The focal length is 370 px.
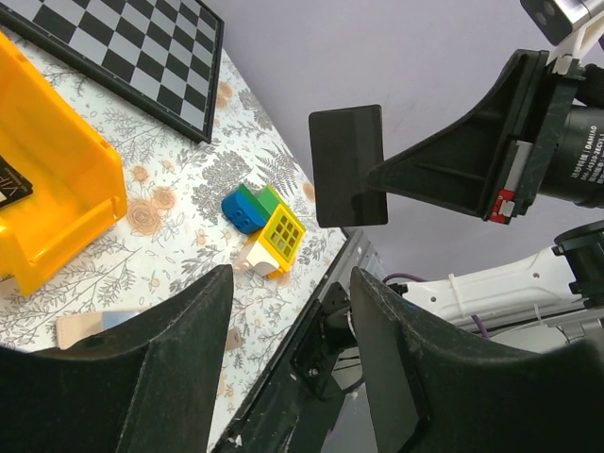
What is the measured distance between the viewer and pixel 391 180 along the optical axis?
0.858 ft

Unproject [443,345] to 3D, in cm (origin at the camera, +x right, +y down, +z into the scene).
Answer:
(2.9, 2.3, 7.1)

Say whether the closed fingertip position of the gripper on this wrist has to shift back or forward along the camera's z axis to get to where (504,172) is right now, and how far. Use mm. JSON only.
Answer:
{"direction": "forward", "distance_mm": 64}

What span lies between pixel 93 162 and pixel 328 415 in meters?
0.436

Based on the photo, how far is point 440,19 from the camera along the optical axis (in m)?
0.570

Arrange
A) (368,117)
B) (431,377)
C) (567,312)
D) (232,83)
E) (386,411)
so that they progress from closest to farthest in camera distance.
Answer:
(431,377)
(386,411)
(368,117)
(567,312)
(232,83)

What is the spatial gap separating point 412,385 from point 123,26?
1.836 feet

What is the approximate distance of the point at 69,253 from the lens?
307mm

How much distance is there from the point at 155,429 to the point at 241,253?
433mm

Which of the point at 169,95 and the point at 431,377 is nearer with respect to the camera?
the point at 431,377

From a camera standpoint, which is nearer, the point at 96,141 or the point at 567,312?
the point at 96,141

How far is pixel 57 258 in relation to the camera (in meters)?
0.296

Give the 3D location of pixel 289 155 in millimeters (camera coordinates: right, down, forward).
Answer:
(-11, -143, 712)

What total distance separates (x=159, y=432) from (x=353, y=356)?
57.1 cm

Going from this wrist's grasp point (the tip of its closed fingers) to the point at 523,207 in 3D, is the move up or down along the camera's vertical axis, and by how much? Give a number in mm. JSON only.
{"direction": "up", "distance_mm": 31}

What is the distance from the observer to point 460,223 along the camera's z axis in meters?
0.718

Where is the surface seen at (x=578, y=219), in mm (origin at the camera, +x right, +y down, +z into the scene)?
(486, -18, 625)

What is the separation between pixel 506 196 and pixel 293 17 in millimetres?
578

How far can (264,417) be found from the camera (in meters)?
0.437

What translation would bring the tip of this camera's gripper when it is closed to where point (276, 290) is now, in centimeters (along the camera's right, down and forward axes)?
(-2.6, 6.9, 38.5)

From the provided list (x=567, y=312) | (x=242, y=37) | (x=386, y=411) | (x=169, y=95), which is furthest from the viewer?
(x=242, y=37)

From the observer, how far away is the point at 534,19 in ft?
0.794

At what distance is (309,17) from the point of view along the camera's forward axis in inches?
25.32

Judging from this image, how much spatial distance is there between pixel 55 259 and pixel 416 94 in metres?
0.586

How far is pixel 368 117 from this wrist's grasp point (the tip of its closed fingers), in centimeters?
16.2

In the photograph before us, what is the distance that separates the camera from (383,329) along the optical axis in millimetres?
94

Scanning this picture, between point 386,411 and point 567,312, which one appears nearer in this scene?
point 386,411
